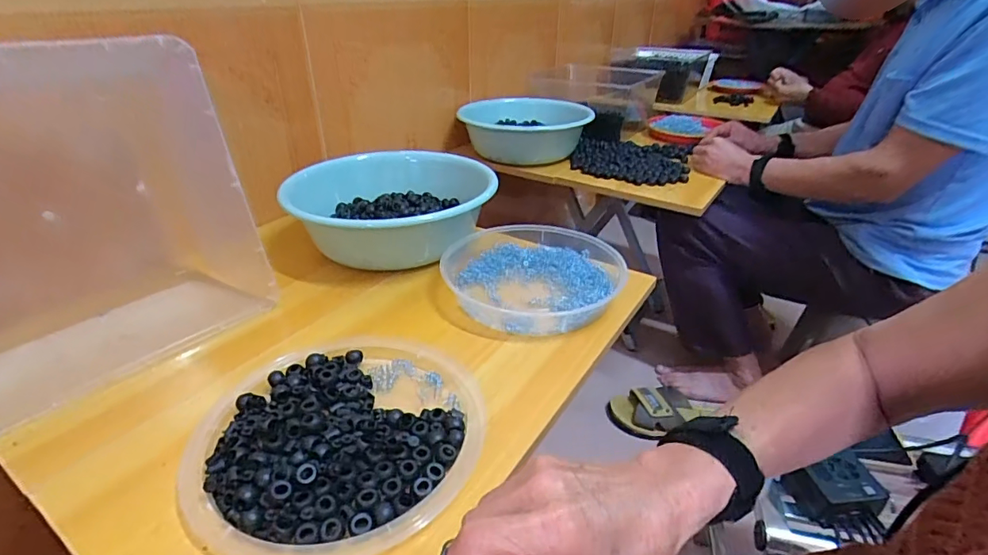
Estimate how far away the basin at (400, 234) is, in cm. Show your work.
Edge pixels: (276, 191), (497, 191)
True span ≈ 32.7 cm
Span in the image = 497 - 276 = 221 px
Focal length ≈ 490 px
Distance = focal length × true span / span in the image = 490 × 32.7 / 221 = 72.5 cm
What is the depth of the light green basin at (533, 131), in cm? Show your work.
Edge pixels: (456, 117), (594, 117)
True span ≈ 31.6 cm
Span in the image = 594 - 456 = 138 px
Distance = focal length × true span / span in the image = 490 × 31.6 / 138 = 112.2 cm
